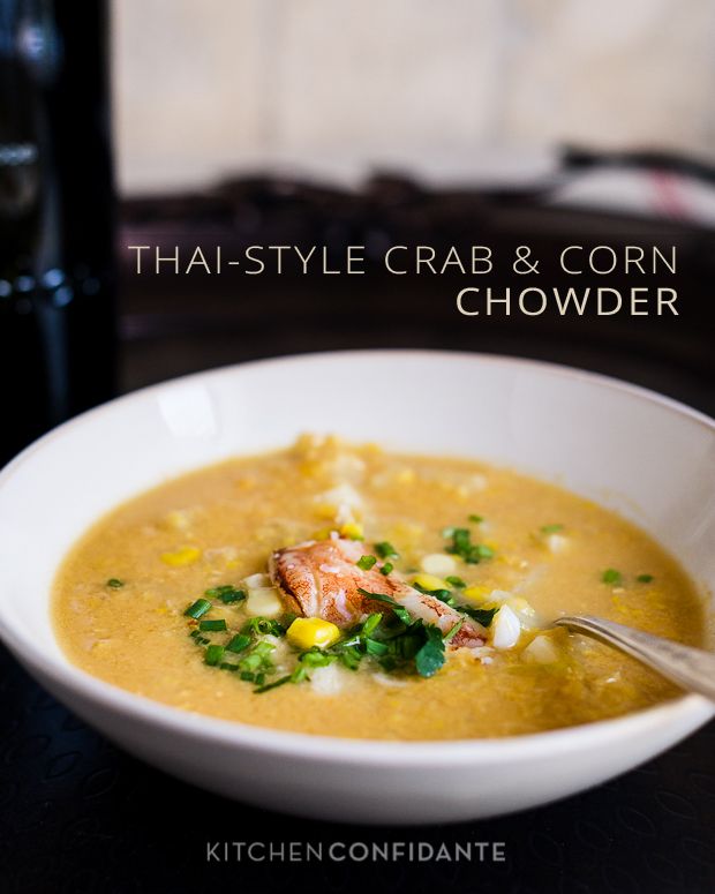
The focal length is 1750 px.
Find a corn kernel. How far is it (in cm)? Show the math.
Pixel: (313, 633)
Endpoints: (286, 632), (339, 633)
Span in the image = sqrt((339 - 286)^2 + (633 - 632)^2) = 53 px
Actual span: about 1.1 cm
Distance = focal length * actual span / span in the image = 1750 * 1.1 / 53 = 36.3 cm
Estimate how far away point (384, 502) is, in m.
0.44
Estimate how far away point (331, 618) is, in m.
0.37
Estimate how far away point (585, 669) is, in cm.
36.1
